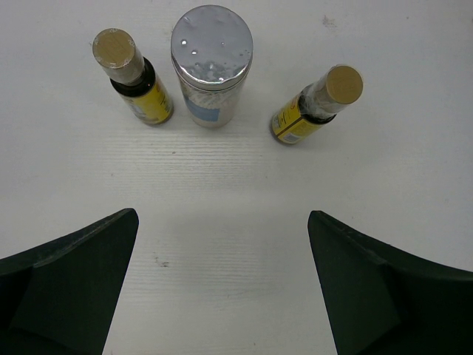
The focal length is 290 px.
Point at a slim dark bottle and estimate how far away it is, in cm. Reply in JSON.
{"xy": [135, 80], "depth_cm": 21.8}
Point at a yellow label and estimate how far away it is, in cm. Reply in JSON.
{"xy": [151, 107], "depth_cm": 27.1}
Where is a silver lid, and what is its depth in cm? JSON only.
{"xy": [211, 38], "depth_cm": 19.4}
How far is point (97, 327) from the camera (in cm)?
10.7
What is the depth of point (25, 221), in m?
0.32
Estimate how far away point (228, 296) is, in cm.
33.8
